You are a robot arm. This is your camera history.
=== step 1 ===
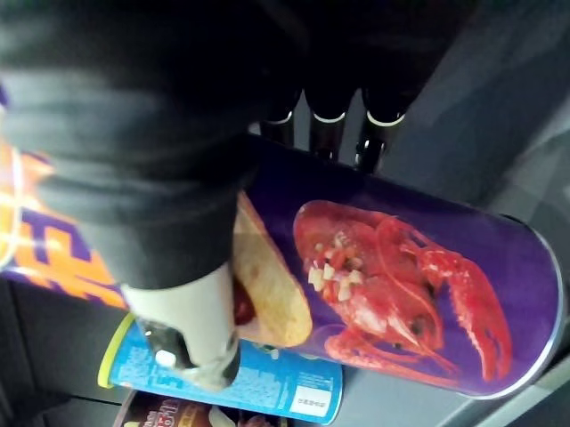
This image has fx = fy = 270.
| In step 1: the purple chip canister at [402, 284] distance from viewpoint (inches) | 4 |
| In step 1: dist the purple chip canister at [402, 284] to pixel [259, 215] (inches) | 2 |
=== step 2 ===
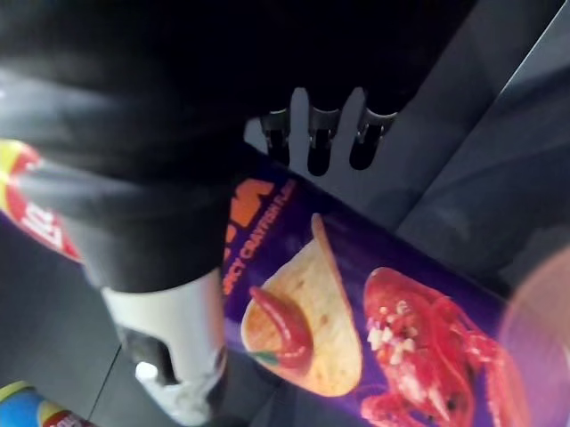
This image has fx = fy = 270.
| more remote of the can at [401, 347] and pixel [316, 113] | pixel [316, 113] |
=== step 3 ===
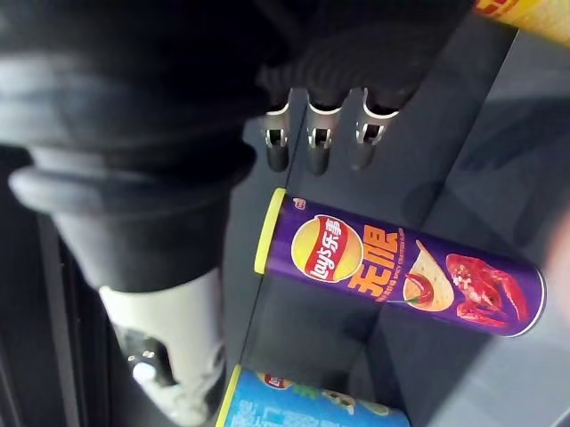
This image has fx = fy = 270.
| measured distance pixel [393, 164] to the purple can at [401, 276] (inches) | 10 |
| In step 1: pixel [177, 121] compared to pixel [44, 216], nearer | pixel [177, 121] |
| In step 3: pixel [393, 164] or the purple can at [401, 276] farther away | pixel [393, 164] |
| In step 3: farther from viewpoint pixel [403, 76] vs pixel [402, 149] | pixel [402, 149] |
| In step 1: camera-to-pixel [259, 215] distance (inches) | 3 |
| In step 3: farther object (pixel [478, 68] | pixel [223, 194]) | pixel [478, 68] |
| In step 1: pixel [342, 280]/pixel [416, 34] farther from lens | pixel [342, 280] |
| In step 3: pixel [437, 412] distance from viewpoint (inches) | 10 |
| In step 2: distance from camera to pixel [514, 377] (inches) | 4 |
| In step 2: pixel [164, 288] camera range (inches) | 2 |
